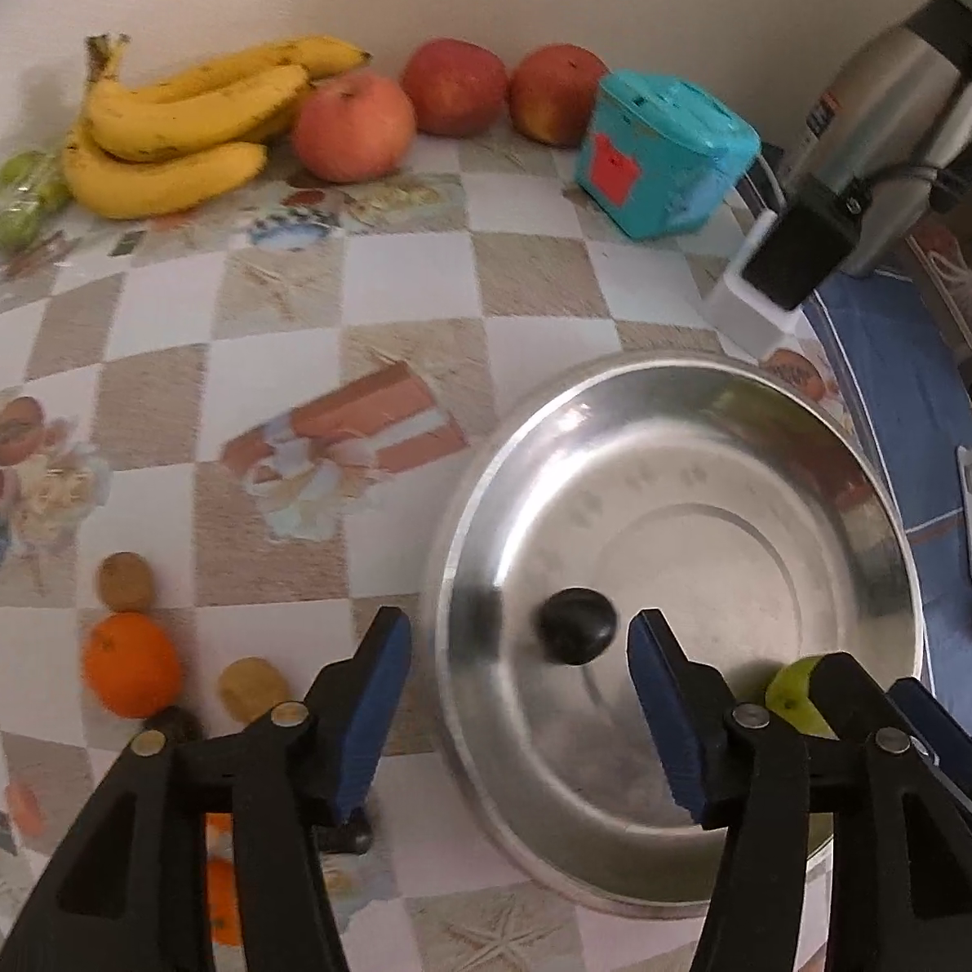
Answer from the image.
<question>Give the depth of the small dark fruit at (578, 626) relative to the camera.</question>
<answer>Around 170 millimeters.</answer>
<question>Please work out how wide the small dark fruit at (578, 626) is.</question>
<answer>Around 30 millimeters.</answer>
<question>Which of the teal box at (662, 153) or the green fruit at (792, 691) is the shorter distance from the camera?</question>
<answer>The green fruit.</answer>
<question>Compare the depth of the large steel bowl at (866, 483) and the brown fruit at (125, 579); which is closer to the camera?</question>
<answer>The brown fruit.</answer>
<question>If I'm looking through this camera, how far away is the charger block at (776, 279)?</question>
<answer>Around 222 millimeters.</answer>
